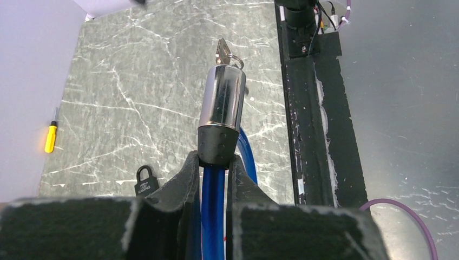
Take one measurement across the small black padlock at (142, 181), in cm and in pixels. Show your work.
Real size ≈ 5.0 cm
Opposite edges: (134, 185), (154, 176)
Size in the image = √((154 - 134)² + (185 - 176)²) = 22 px
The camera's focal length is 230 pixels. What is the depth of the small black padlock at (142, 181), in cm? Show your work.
Depth = focal length × real size / size in the image = 230 × 5.0 / 22 = 52.3 cm
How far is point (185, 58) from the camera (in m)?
0.650
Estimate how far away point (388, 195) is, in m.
0.402
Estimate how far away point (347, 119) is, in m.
0.462
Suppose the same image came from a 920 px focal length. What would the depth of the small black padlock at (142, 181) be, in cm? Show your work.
Depth = focal length × real size / size in the image = 920 × 5.0 / 22 = 209.1 cm
